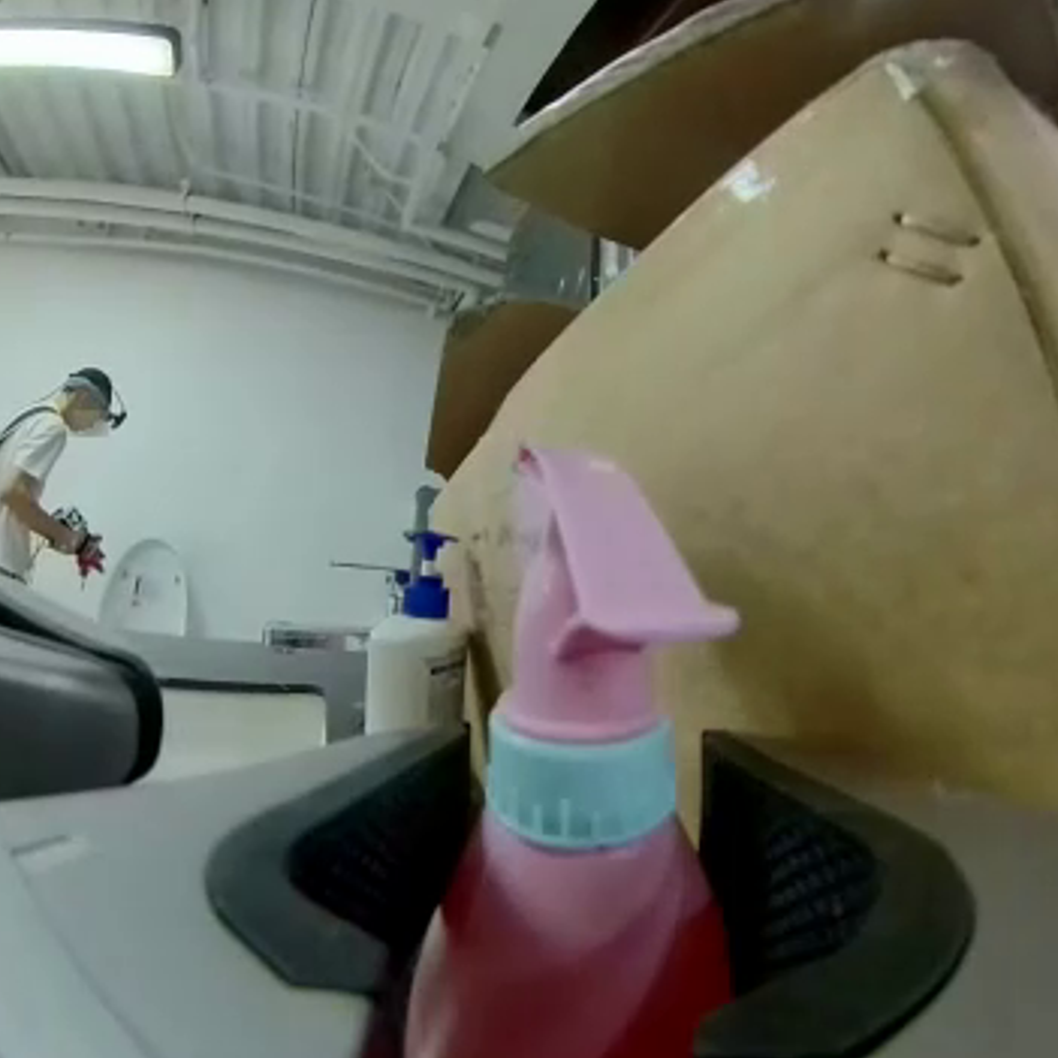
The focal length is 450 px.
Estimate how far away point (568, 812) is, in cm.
6.2
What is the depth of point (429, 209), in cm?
183.7
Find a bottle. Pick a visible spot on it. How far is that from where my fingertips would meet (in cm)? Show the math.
Where the fingertips would meet: at (555, 728), depth ≈ 10.7 cm
Bottle: at (414, 652), depth ≈ 25.0 cm
Forward = object depth − fingertip depth = 25.0 − 10.7 = 14.3 cm
Right of the fingertips ≈ -9.2 cm
Down from the fingertips ≈ 2.7 cm
Total distance = √(forward² + right² + down²) = √(14.3² + (-9.2)² + 2.7²) = 17.2 cm
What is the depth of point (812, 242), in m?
0.083
